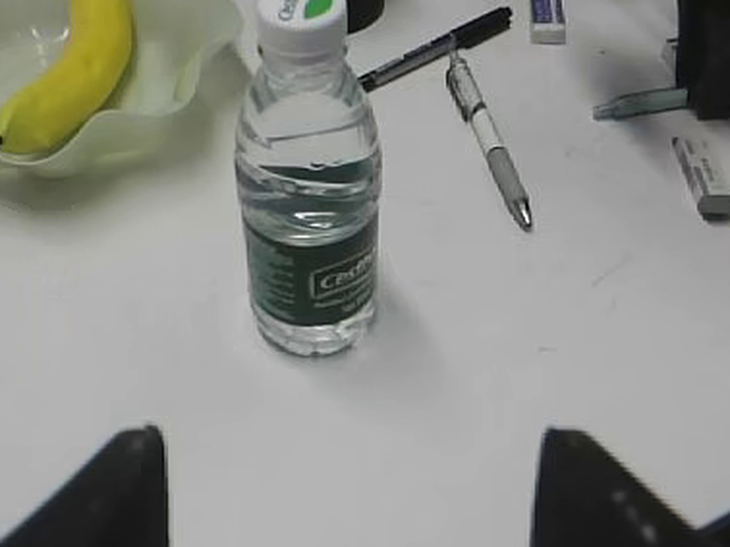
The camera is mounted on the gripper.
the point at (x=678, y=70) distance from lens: 54.8 cm
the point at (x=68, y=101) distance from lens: 49.7 cm
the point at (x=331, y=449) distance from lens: 40.2 cm
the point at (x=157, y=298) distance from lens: 45.5 cm
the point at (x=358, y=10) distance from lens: 59.5 cm
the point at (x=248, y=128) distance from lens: 35.0 cm
